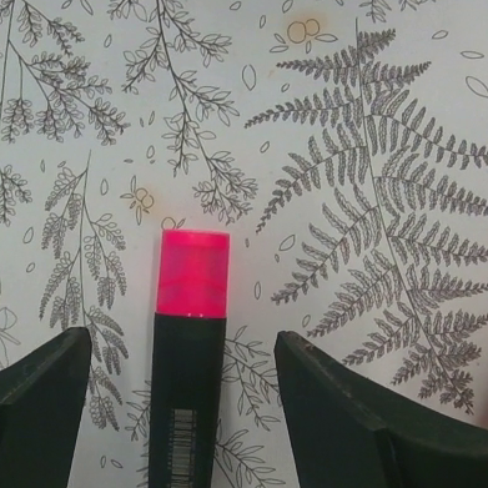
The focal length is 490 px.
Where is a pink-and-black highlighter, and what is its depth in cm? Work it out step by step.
Position in the image: (186, 403)
Endpoints: (151, 367), (222, 371)
Span in pixels = √((222 − 151)² + (371 − 367)²) = 71 px
Physical span ≈ 2.7 cm
Distance = focal length × physical span / span in pixels = 490 × 2.7 / 71 = 18.6 cm
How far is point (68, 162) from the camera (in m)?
0.20
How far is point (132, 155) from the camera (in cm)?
20.0
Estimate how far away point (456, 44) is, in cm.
19.6
